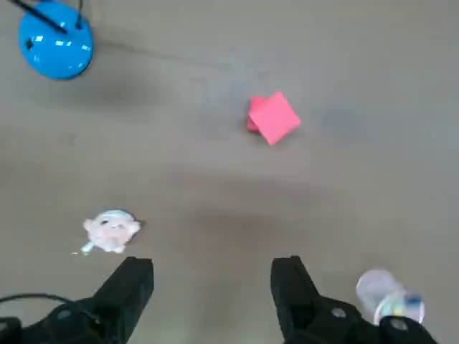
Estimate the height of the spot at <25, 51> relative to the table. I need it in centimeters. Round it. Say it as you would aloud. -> Two centimetres
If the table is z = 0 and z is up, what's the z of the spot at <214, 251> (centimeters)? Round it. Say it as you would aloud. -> Zero centimetres
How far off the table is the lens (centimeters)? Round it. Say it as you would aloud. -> Fifty-seven centimetres
